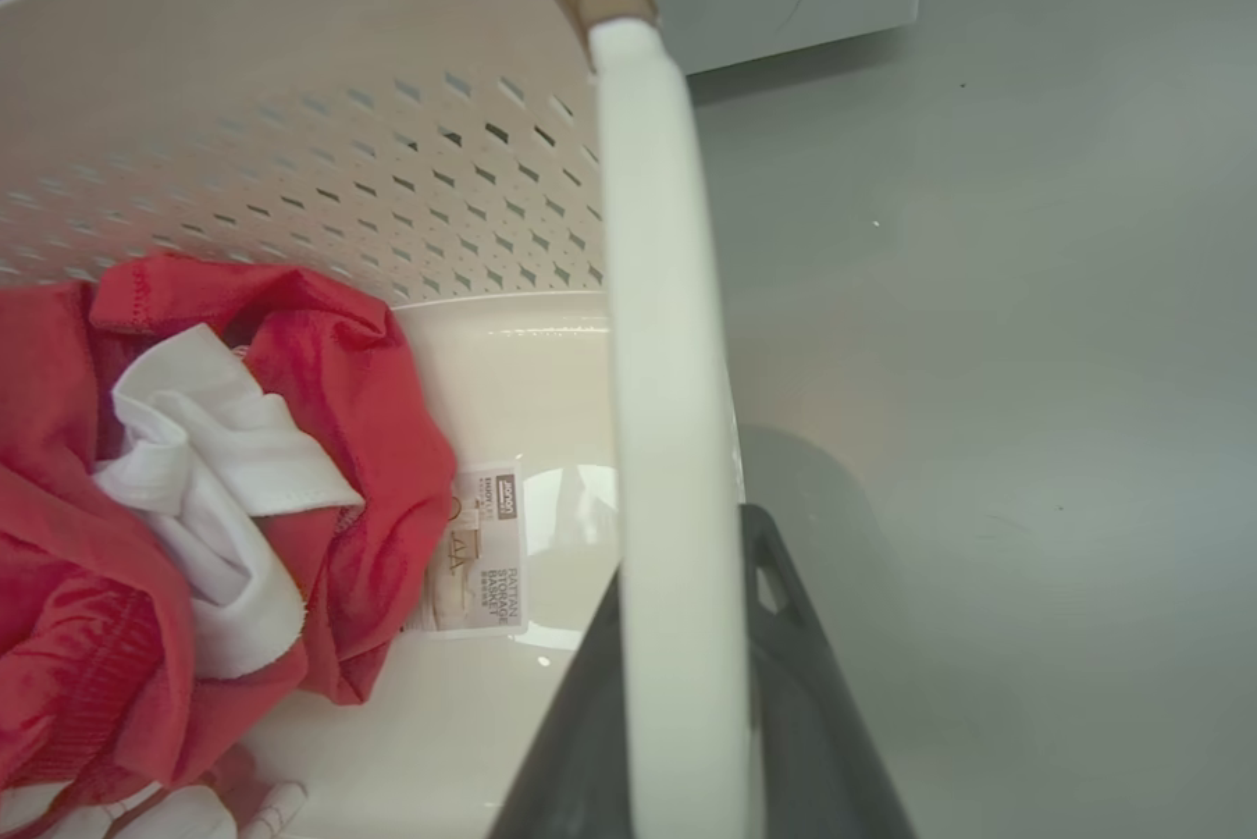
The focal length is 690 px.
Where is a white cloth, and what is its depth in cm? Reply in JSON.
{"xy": [220, 466], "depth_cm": 18.3}
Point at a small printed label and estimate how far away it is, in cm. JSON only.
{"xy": [473, 596], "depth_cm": 23.3}
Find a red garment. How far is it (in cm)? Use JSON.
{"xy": [15, 617], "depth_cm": 15.1}
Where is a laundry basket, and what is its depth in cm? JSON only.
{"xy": [356, 116], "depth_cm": 14.9}
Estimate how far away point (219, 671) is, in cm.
18.1
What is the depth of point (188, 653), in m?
0.166
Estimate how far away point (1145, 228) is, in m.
0.192
